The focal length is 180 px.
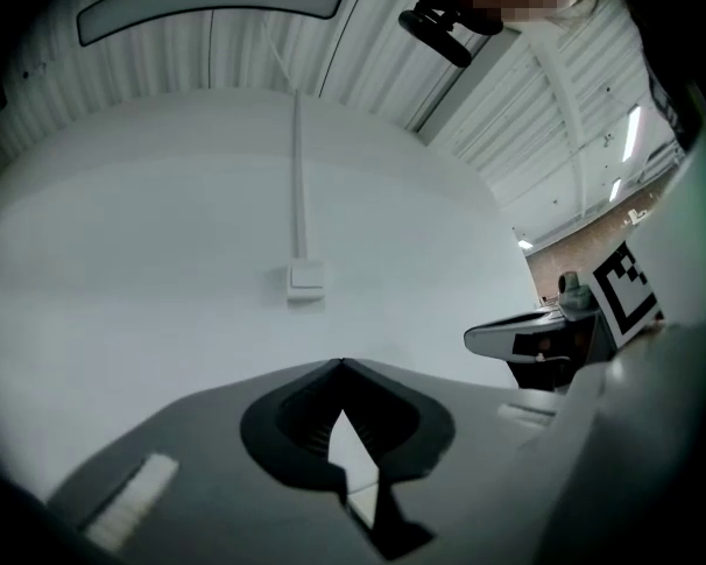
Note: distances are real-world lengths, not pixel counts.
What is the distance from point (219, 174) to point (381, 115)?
1.255 m

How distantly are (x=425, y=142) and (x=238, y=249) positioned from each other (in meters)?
1.532

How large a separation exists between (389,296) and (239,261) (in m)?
0.397

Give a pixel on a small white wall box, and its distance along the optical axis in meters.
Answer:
(304, 281), 0.356 meters

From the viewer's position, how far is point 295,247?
0.421 metres

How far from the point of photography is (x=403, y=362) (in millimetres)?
449

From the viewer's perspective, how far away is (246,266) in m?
0.358

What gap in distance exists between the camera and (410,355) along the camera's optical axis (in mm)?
464

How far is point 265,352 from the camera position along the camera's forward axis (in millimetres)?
324

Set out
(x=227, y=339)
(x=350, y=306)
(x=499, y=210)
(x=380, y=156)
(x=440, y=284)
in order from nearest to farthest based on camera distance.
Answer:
(x=227, y=339) < (x=350, y=306) < (x=440, y=284) < (x=380, y=156) < (x=499, y=210)

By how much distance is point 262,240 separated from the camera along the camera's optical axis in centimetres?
39.0

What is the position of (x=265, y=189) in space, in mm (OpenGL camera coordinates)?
(-252, 268, -434)

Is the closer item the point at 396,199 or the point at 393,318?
the point at 393,318

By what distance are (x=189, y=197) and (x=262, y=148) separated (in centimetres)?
30.8

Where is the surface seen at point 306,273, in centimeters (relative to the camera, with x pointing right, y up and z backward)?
(-9.8, 2.0, -36.6)

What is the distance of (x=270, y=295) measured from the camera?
0.363 m

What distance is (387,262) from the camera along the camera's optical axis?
52.9cm

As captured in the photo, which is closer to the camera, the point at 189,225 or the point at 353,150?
the point at 189,225
